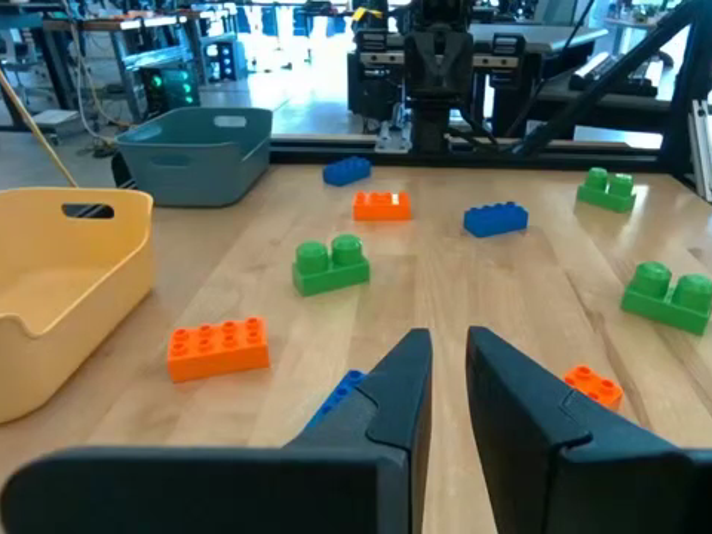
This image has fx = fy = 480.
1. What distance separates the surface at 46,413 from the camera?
30.6 cm
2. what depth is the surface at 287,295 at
41.6 cm
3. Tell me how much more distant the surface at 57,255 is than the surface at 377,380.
37.1 cm
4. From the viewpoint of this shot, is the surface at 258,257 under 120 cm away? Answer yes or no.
Yes
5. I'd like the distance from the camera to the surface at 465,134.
72.8 cm
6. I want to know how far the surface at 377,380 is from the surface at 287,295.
34.4 cm
